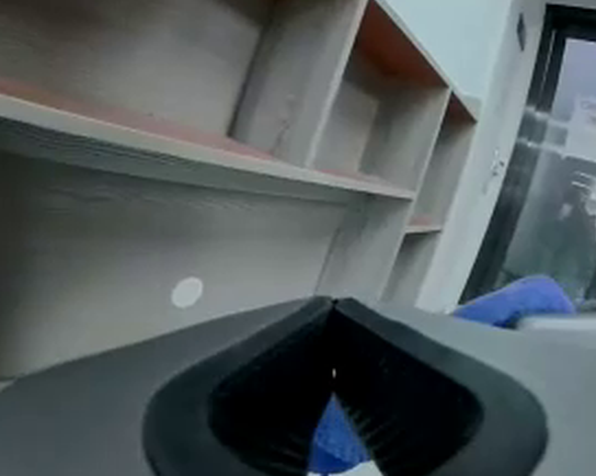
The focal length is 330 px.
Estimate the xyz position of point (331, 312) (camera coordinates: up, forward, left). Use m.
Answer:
(-0.024, 0.110, -0.011)

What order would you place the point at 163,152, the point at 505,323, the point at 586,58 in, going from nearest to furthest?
the point at 505,323 → the point at 163,152 → the point at 586,58

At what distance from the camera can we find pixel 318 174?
0.350 m

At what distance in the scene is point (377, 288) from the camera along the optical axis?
0.620 meters

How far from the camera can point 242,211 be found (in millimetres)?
481

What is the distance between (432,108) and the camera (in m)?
0.528

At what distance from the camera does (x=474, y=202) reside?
1.798m

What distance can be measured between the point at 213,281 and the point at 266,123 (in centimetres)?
26.0

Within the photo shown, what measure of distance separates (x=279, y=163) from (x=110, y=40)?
204 mm

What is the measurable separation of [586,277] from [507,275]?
566 mm

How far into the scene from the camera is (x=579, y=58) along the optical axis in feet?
5.584

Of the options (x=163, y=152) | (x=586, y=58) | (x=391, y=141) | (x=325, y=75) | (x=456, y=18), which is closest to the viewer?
(x=163, y=152)

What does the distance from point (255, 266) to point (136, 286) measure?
195mm

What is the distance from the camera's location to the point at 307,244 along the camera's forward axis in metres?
0.632

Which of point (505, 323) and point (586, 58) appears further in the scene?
point (586, 58)

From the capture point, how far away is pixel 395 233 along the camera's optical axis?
0.592m

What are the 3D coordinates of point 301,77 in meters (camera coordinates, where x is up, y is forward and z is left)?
(0.171, 0.327, -0.001)

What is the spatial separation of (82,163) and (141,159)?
2.35 inches

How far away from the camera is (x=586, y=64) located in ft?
5.516

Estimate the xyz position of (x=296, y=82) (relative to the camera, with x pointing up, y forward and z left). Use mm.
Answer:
(167, 331, 3)

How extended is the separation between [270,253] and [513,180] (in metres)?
2.292

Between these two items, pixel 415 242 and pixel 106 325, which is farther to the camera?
pixel 415 242

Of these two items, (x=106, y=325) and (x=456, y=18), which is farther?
(x=456, y=18)
